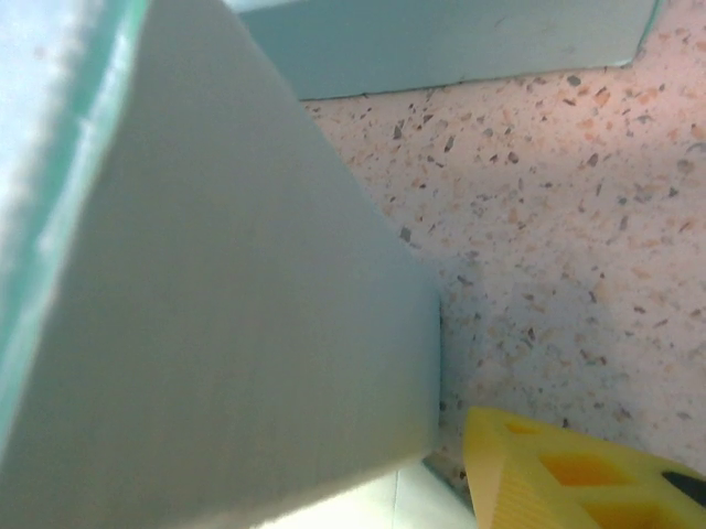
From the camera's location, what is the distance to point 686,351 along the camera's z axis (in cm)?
9.5

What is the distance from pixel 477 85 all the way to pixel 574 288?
62 mm

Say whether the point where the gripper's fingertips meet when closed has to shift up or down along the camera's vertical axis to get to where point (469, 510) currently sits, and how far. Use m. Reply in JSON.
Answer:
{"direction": "down", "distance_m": 0.026}

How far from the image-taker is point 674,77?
0.336 feet

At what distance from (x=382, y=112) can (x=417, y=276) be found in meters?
0.06

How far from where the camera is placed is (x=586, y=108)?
10.9 cm

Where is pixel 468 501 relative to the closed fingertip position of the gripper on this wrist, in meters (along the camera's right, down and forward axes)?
(0.027, 0.024, 0.015)

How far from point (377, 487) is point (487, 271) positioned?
0.07 metres

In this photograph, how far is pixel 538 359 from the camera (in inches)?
4.16

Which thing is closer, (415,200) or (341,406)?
(341,406)

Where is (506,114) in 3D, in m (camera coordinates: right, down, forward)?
(0.041, -0.042, 0.117)

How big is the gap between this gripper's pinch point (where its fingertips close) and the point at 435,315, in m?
0.04

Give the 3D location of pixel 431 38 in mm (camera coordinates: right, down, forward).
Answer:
(19, -56, 104)

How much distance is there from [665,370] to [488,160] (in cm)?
6.6

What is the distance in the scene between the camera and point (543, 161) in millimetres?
111

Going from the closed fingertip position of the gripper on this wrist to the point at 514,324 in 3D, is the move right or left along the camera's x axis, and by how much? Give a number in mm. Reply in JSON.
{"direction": "right", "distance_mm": 39}

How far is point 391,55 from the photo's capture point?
11.3 centimetres

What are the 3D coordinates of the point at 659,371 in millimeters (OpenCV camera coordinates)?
(68, 23, 96)

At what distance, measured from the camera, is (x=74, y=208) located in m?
0.03

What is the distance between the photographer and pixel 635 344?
0.323 feet

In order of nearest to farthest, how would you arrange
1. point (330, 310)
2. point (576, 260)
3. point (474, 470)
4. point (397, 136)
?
1. point (330, 310)
2. point (474, 470)
3. point (576, 260)
4. point (397, 136)

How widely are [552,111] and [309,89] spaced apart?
0.233ft

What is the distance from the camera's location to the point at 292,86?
0.13 metres

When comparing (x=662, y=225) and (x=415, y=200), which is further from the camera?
(x=415, y=200)

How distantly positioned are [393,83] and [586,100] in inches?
2.04

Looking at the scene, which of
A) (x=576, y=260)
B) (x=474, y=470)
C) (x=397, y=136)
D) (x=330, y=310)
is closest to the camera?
(x=330, y=310)

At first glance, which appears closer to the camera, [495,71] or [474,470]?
[474,470]
